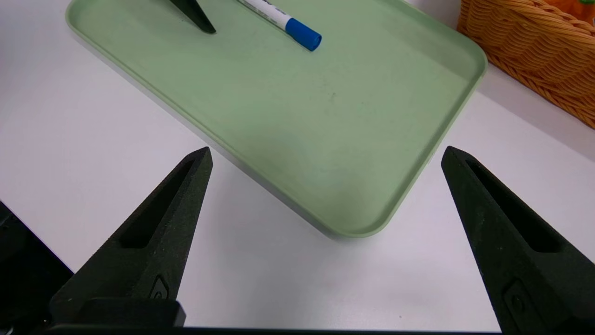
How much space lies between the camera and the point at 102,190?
0.249 m

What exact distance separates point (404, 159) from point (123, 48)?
0.300 meters

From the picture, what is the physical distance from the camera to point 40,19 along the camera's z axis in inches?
12.35

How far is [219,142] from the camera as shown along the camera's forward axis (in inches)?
10.43

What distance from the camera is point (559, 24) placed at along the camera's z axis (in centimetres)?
24.1

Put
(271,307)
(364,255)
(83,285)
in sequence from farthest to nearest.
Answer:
(364,255) → (271,307) → (83,285)

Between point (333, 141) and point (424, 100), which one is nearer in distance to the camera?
point (333, 141)

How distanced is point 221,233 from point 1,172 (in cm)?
19.2

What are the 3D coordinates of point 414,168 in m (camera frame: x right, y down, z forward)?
(0.105, -0.002, 0.275)

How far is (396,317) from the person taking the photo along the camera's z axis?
0.226m

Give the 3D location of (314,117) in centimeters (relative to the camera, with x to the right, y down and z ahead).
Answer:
(1.4, -5.0, 28.8)

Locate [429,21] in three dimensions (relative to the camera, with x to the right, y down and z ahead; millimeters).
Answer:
(147, -168, 340)

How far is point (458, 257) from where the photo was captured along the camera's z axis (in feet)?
0.813

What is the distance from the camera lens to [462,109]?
0.980 feet

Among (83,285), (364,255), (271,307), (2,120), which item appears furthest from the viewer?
(2,120)

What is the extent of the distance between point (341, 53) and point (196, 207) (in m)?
0.270

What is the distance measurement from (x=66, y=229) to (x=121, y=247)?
219mm

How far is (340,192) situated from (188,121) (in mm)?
154

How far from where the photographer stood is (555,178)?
0.931 feet

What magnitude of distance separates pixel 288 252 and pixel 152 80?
209 millimetres

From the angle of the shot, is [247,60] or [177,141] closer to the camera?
[177,141]

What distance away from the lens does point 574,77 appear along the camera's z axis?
282 mm

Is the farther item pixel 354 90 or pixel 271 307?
pixel 354 90
